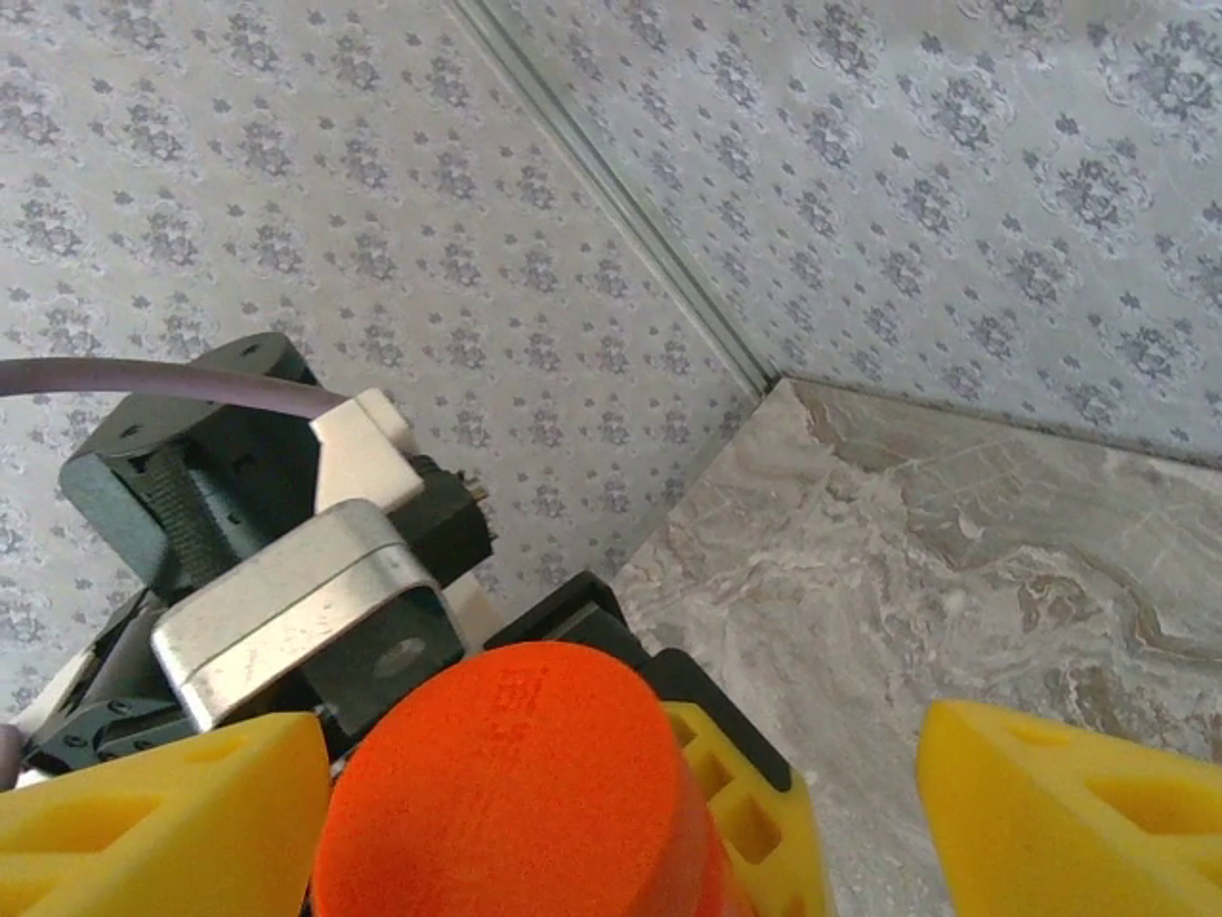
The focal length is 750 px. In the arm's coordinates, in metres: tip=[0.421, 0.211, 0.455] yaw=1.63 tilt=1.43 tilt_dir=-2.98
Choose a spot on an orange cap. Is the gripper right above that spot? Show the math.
Orange cap: pixel (524, 788)
Where the gripper would land: (639, 756)
Offset right in the image ≈ -0.014 m
Offset up in the image ≈ -0.002 m
Image right, in the arm's axes = (cos(yaw), sin(yaw)) = (cos(1.63), sin(1.63)) = (-0.059, 0.998)
Image up, in the arm's axes = (-sin(yaw), cos(yaw)) = (-0.998, -0.059)
Move = offset right * image right + offset up * image up = -0.014 * (-0.059, 0.998) + (-0.002) * (-0.998, -0.059) = (0.003, -0.014) m
Goal = tip + move = (0.421, 0.211) + (0.003, -0.014) = (0.424, 0.197) m
Length of the move = sqrt(0.003^2 + (-0.014)^2) = 0.014 m
Lined up (within 0.02 m)? 0.014 < 0.02, so yes
